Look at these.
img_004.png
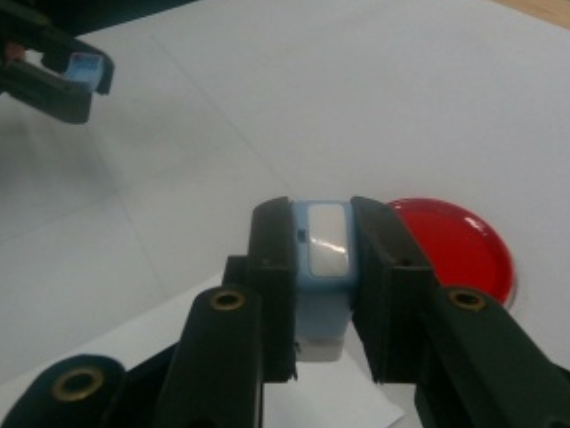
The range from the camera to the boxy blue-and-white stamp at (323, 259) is 3.6 inches.
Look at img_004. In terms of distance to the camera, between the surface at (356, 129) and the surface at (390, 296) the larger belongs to the surface at (356, 129).
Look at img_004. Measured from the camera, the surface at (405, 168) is 10.4 inches away.
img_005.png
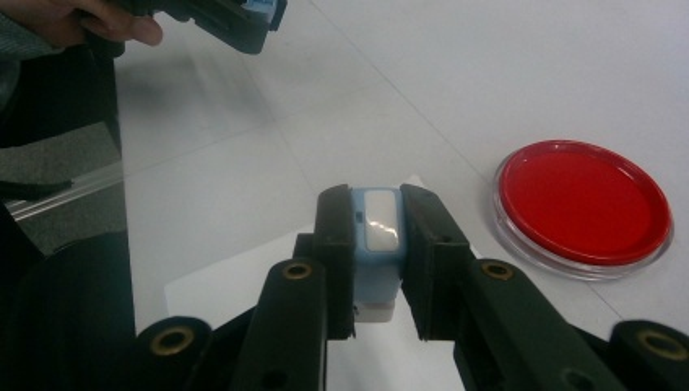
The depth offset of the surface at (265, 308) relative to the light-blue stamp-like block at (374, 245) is -1.1 inches.
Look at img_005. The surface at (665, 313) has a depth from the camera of 6.0 inches.
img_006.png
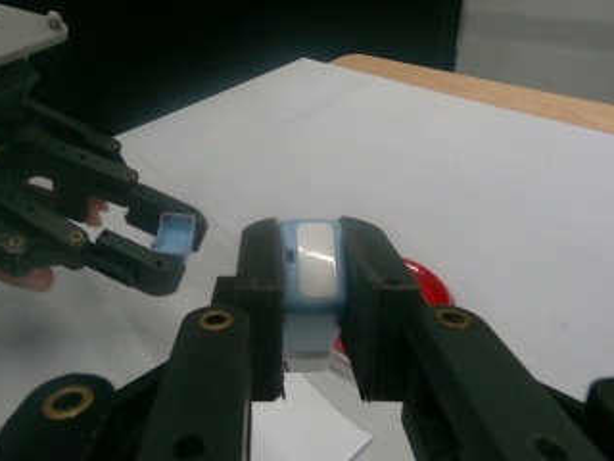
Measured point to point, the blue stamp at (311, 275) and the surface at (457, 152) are 12.6 inches apart.
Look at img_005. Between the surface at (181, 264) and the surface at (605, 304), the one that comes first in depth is the surface at (605, 304).
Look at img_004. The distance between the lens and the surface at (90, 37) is 16.6 inches.
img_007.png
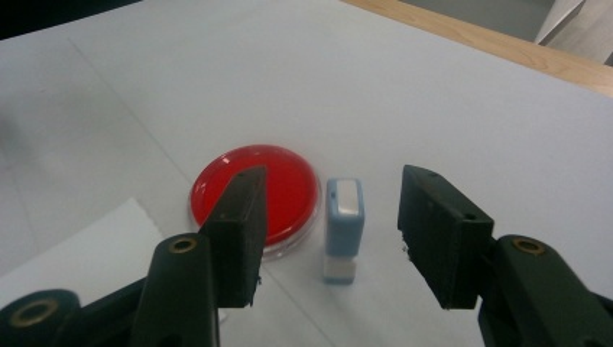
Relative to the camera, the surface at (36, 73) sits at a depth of 12.5 inches.
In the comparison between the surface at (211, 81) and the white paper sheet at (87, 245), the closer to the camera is the white paper sheet at (87, 245).
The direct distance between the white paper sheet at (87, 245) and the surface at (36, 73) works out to 9.6 inches.
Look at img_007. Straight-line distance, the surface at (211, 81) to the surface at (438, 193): 10.4 inches.
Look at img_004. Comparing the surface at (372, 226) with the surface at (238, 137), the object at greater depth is the surface at (238, 137).
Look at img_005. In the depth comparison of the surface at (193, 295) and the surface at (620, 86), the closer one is the surface at (193, 295).
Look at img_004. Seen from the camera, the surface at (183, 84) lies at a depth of 13.7 inches.
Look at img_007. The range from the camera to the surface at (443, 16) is 16.4 inches.
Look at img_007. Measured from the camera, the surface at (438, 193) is 3.2 inches away.
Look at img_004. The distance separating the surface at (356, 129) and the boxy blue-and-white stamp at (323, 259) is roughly 8.6 inches.
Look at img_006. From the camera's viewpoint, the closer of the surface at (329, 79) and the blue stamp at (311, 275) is the blue stamp at (311, 275).
